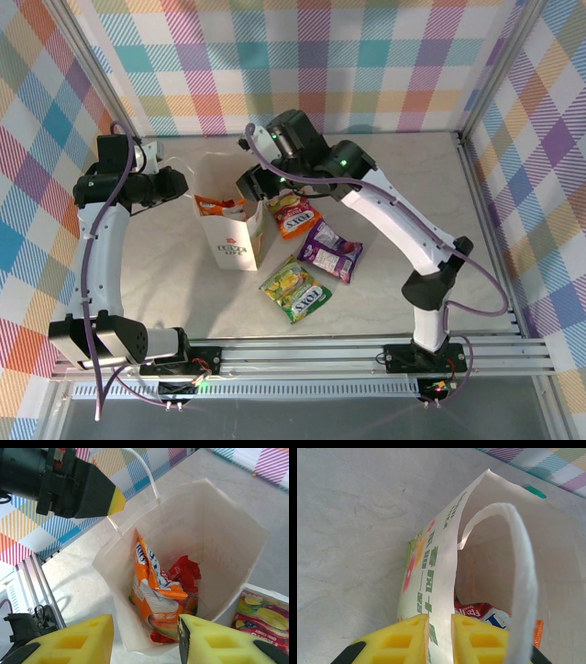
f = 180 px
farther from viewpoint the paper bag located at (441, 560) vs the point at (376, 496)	the point at (376, 496)
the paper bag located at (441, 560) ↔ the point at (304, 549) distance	27.6 centimeters
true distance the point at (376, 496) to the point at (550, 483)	64.5 centimeters
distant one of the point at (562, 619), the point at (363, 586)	the point at (363, 586)
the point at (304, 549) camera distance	29.6 centimeters
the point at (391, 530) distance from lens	36.6 centimeters
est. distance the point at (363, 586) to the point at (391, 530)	12.4 centimeters
